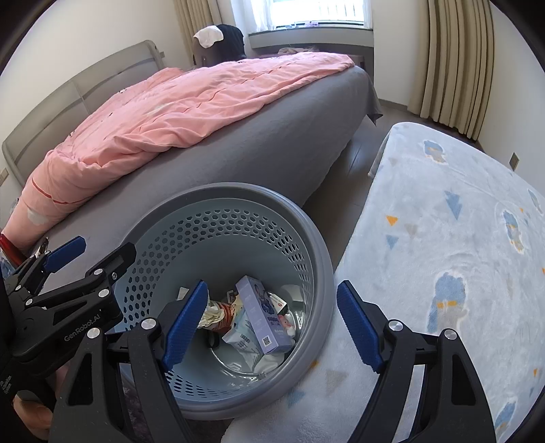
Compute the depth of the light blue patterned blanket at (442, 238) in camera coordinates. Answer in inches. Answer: 7.3 inches.
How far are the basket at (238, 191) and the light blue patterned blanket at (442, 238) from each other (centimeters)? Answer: 25.7 centimeters.
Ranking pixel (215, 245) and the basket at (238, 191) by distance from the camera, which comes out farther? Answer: Pixel (215, 245).
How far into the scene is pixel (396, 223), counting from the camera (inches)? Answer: 8.2 inches.
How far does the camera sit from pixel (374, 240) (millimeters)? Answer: 200 millimeters.
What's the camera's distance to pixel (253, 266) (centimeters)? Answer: 36.6 centimeters.
